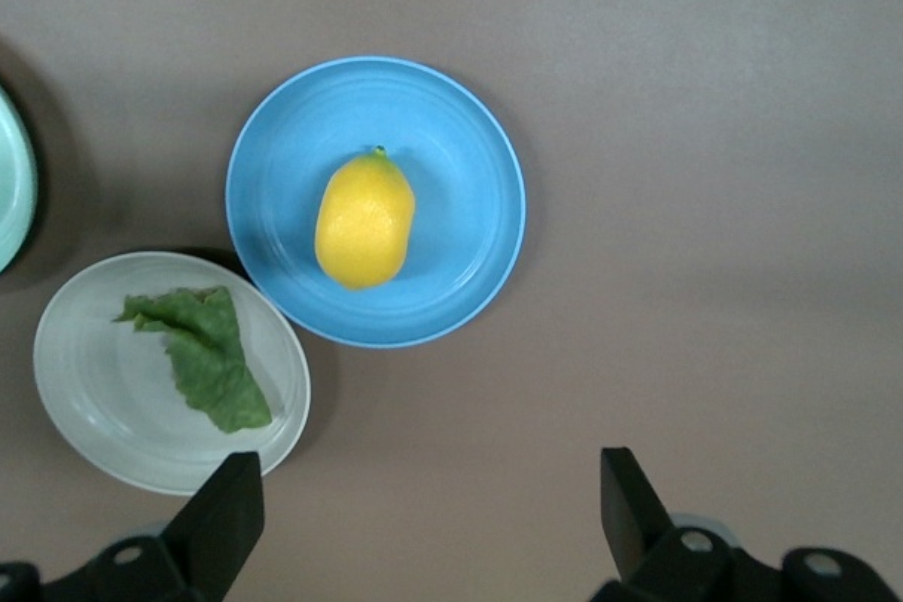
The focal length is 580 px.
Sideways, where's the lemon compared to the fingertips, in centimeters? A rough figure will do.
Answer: 5 to the left
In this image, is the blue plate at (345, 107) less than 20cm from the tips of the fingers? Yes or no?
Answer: No.
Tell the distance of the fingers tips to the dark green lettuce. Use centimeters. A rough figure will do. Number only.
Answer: 31
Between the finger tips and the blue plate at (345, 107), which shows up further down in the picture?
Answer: The finger tips.
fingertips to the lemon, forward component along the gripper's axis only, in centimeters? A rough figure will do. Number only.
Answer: 19
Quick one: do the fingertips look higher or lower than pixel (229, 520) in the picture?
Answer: Higher.
